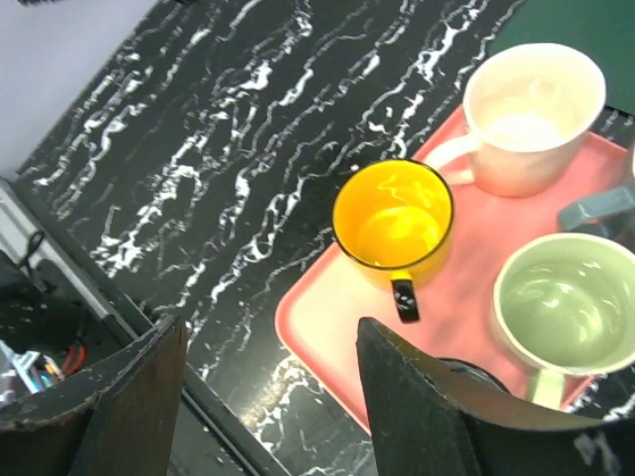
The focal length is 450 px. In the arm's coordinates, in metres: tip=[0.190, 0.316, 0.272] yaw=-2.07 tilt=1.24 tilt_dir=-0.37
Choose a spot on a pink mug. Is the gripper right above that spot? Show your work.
Pink mug: pixel (527, 100)
Where the gripper would land: (383, 389)
Gap right in the image: about 0.139 m
Gap up in the image: about 0.209 m
Image right, in the arm's axes = (cos(yaw), sin(yaw)) = (cos(-2.07), sin(-2.07)) = (-0.479, -0.878)
Image up, in the arm's axes = (-sin(yaw), cos(yaw)) = (0.878, -0.479)
Move = gap right * image right + gap up * image up = 0.139 * (-0.479, -0.878) + 0.209 * (0.878, -0.479) = (0.117, -0.222) m
New position = tip + move = (0.190, 0.316) + (0.117, -0.222) = (0.307, 0.094) m
Distance to move = sqrt(0.117^2 + (-0.222)^2) = 0.251 m
Lined up (within 0.02 m)? 0.251 >= 0.02, so no
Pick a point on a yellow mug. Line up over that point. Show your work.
Yellow mug: pixel (395, 225)
Where the gripper would land: (383, 389)
Gap right in the image: about 0.025 m
Gap up in the image: about 0.141 m
Image right, in the arm's axes = (cos(yaw), sin(yaw)) = (cos(-2.07), sin(-2.07)) = (-0.479, -0.878)
Image up, in the arm's axes = (-sin(yaw), cos(yaw)) = (0.878, -0.479)
Move = gap right * image right + gap up * image up = 0.025 * (-0.479, -0.878) + 0.141 * (0.878, -0.479) = (0.112, -0.089) m
New position = tip + move = (0.190, 0.316) + (0.112, -0.089) = (0.302, 0.227) m
Distance to move = sqrt(0.112^2 + (-0.089)^2) = 0.143 m
Lined up to begin with (within 0.02 m)? 0.143 >= 0.02, so no
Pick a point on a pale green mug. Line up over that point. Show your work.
Pale green mug: pixel (558, 302)
Where the gripper would land: (383, 389)
Gap right in the image: about 0.140 m
Gap up in the image: about 0.059 m
Image right, in the arm's axes = (cos(yaw), sin(yaw)) = (cos(-2.07), sin(-2.07)) = (-0.479, -0.878)
Image up, in the arm's axes = (-sin(yaw), cos(yaw)) = (0.878, -0.479)
Move = gap right * image right + gap up * image up = 0.140 * (-0.479, -0.878) + 0.059 * (0.878, -0.479) = (-0.015, -0.151) m
New position = tip + move = (0.190, 0.316) + (-0.015, -0.151) = (0.175, 0.165) m
Distance to move = sqrt((-0.015)^2 + (-0.151)^2) = 0.152 m
Lined up to begin with (within 0.02 m)? 0.152 >= 0.02, so no
